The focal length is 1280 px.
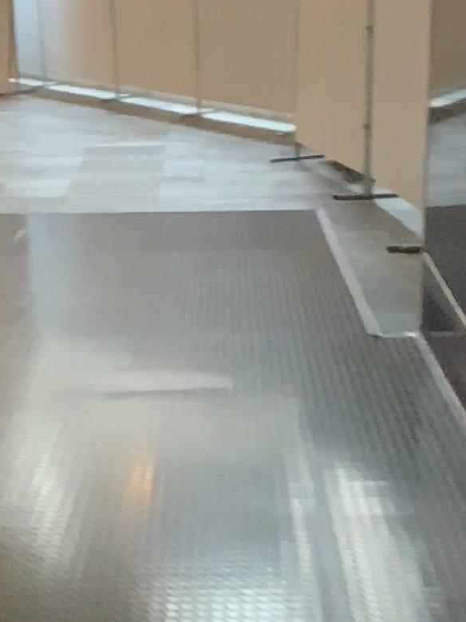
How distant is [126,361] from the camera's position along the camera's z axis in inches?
186

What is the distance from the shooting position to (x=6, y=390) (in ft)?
14.6

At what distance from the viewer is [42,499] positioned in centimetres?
355

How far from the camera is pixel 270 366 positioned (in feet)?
15.2

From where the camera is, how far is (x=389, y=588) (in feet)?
9.93

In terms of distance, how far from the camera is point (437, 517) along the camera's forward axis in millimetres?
3421

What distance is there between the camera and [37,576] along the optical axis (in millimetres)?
3084

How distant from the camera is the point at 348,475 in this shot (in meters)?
3.70
